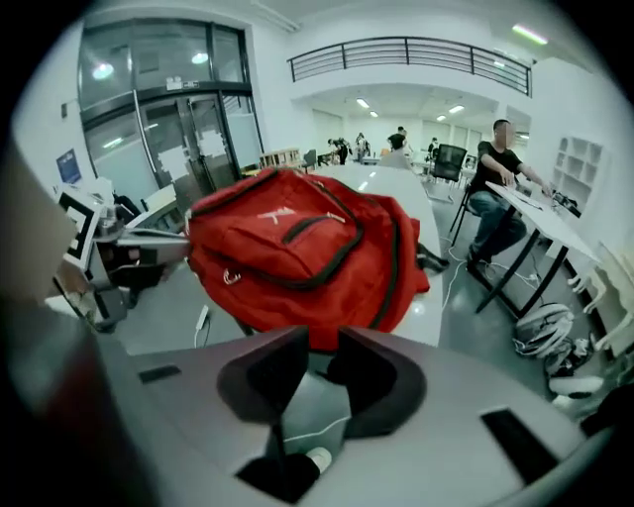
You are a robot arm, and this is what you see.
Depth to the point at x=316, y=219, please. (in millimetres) 240 millimetres.
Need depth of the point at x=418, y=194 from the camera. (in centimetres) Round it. 49 centimetres.
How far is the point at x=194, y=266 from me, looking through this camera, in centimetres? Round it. 24 centimetres.
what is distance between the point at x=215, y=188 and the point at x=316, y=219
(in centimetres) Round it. 351 centimetres.
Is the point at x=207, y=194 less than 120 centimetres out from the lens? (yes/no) No.
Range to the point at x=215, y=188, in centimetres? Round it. 262 centimetres.
